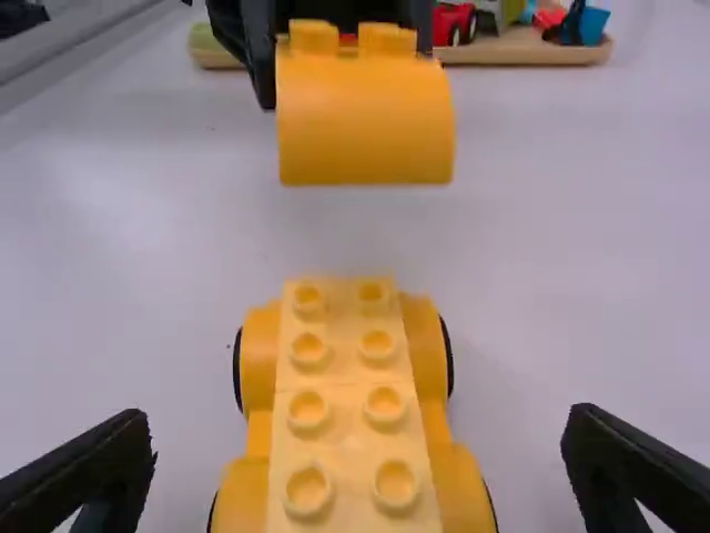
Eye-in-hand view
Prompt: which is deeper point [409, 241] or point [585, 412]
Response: Point [409, 241].

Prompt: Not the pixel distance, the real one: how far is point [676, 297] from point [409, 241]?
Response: Approximately 4.3 inches.

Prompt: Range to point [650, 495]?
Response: The depth is 2.7 inches.

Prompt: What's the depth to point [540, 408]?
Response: The camera is 5.4 inches from point [540, 408].

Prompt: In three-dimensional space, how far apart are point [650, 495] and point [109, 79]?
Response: It's about 17.8 inches.

